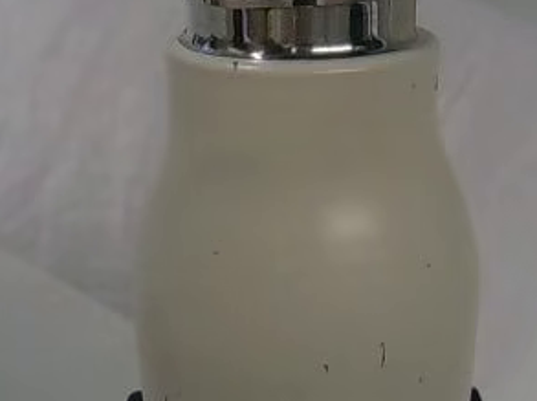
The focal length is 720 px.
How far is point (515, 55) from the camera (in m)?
0.486
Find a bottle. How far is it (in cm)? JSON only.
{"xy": [308, 326], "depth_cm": 11.5}
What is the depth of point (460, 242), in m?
0.128
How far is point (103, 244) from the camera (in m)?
0.618
